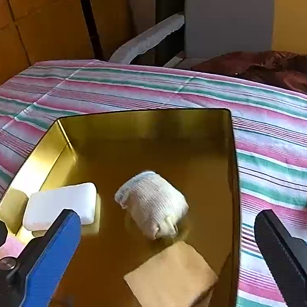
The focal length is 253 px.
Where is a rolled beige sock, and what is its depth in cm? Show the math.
Position in the image: (152, 202)
Edges: (135, 223), (175, 188)
Apparent size = sqrt((175 - 135)**2 + (223 - 188)**2) = 53 px
True size ~ 5.7 cm
Distance from the camera = focal length * true size / apparent size = 253 * 5.7 / 53 = 27.2 cm
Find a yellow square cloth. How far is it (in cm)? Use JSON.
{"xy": [170, 281], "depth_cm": 18.2}
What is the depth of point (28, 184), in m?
0.314
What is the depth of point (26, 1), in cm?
80.7
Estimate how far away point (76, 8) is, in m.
1.054
